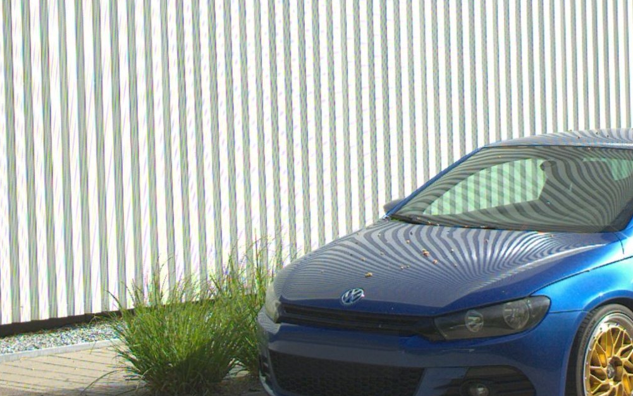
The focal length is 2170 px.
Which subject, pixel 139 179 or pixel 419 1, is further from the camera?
pixel 419 1

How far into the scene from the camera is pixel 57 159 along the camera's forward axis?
13655 mm

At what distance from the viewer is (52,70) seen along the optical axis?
13.6 meters

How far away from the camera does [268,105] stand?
590 inches

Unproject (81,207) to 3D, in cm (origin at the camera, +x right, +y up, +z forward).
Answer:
(-150, -6, 1379)

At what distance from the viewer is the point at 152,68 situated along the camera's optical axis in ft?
46.6

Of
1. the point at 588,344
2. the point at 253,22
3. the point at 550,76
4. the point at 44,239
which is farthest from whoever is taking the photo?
the point at 550,76

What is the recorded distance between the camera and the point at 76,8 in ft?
45.0

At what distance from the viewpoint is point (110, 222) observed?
13943mm

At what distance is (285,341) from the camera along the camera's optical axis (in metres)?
9.98

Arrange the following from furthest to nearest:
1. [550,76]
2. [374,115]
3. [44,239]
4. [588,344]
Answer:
[550,76]
[374,115]
[44,239]
[588,344]

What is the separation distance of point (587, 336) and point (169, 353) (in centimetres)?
248

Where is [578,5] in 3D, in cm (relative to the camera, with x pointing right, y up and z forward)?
(213, 156, 1762)

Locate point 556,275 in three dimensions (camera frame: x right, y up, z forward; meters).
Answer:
(1.07, -0.35, 9.74)

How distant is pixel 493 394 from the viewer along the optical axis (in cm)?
936

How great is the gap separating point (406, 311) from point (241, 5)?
18.2ft

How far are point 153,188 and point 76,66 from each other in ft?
3.37

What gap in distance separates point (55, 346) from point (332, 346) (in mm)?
3907

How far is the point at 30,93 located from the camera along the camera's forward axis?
1343 centimetres

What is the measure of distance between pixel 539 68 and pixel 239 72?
339cm

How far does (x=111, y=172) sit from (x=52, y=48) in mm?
924

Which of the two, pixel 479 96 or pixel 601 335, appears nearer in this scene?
pixel 601 335

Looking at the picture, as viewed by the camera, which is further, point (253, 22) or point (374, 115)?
point (374, 115)
